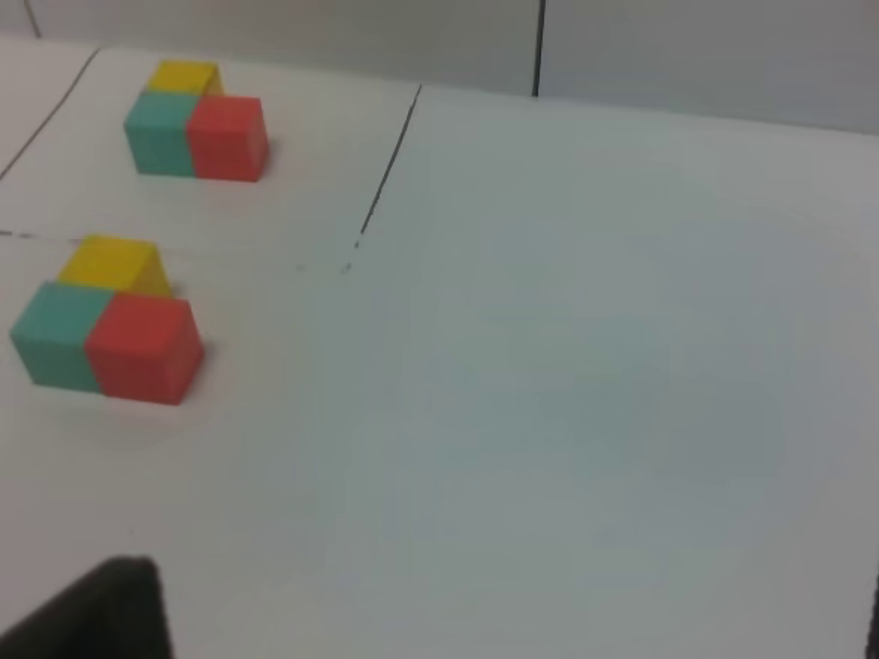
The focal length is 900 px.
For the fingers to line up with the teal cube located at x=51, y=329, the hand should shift 8.2 inches left.
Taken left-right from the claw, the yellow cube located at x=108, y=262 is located 7.7 inches left.
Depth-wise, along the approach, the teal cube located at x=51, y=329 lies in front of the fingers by 12.3 inches.
